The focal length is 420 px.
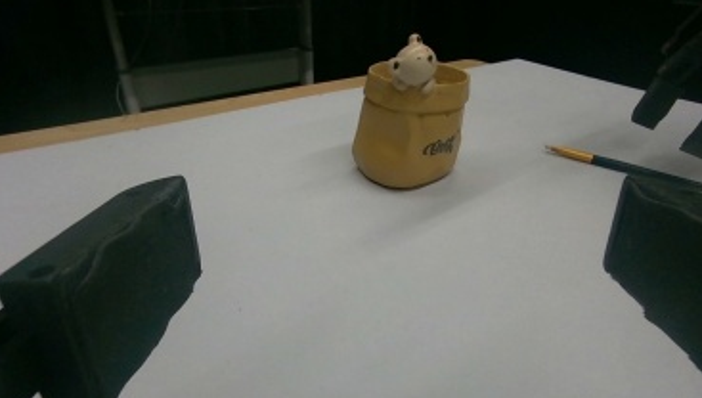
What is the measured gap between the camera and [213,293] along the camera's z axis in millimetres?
218

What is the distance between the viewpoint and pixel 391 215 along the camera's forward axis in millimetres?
284

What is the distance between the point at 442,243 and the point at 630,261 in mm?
180

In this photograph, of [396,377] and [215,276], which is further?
[215,276]

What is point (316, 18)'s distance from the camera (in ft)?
7.587

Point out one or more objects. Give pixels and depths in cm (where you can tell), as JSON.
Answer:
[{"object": "dark-handled paintbrush", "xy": [637, 171]}, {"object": "tan cup", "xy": [410, 129], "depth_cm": 28.6}]

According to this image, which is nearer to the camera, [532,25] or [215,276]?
[215,276]

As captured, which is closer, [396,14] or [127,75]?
[127,75]

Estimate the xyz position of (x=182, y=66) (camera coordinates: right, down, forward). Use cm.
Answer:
(-66.5, -52.6, 168.7)

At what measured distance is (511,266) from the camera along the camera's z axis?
239 mm

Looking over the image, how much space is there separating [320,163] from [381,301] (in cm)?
16.2

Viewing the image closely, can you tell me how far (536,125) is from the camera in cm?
43.7

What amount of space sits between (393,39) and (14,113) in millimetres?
1987

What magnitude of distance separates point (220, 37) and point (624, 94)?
6.045 feet

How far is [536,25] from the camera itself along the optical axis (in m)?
1.128

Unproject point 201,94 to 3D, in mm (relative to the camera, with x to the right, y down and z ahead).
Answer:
(-619, -434, 1769)

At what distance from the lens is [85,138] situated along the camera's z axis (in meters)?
0.384

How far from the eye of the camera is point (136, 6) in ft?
5.582
